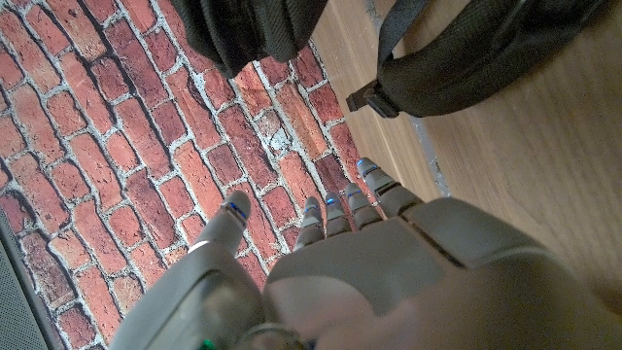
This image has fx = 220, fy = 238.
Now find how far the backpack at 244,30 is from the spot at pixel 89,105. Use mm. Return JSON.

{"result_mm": 597}

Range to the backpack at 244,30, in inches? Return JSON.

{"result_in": 5.6}

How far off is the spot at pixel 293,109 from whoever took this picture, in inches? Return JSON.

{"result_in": 19.9}

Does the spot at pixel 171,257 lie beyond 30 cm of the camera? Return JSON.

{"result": true}

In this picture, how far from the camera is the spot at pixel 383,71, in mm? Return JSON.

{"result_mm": 164}

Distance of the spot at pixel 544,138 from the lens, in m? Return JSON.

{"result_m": 0.122}

